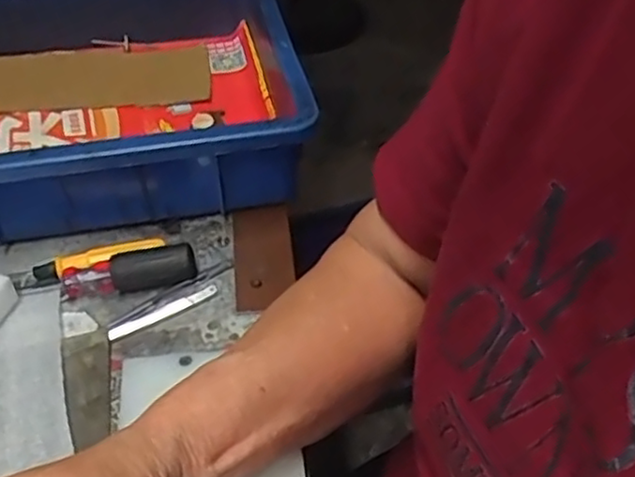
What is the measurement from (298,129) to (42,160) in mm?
155

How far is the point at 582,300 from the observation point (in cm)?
21.7

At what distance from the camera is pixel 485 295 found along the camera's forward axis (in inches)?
9.84

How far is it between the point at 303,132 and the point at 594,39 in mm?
244

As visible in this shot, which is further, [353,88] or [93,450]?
[353,88]

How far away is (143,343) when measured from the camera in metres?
0.397

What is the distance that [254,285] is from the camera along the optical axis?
0.428m

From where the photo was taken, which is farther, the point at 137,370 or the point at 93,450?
the point at 137,370

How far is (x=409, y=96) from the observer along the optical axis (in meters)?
2.223

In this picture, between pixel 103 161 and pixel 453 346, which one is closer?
pixel 453 346

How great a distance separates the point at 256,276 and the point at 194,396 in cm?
15.3

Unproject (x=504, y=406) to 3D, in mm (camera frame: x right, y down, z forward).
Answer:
(68, 61, 245)

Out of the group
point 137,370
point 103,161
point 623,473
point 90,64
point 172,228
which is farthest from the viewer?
point 90,64

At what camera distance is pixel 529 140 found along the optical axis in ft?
0.730

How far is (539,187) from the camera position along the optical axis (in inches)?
8.85

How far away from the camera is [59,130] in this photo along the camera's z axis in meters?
0.548

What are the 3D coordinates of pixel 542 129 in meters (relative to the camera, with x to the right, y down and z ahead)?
(0.073, -0.035, 0.219)

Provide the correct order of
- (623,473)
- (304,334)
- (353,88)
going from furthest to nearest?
1. (353,88)
2. (304,334)
3. (623,473)

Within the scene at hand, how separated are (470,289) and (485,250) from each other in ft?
0.059

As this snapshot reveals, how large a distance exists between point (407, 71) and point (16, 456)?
6.730ft

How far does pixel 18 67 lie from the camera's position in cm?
63.5

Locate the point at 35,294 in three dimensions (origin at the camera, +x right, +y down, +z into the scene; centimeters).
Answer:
(-17.5, 3.5, 41.8)

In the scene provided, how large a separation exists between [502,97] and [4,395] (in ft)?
0.977
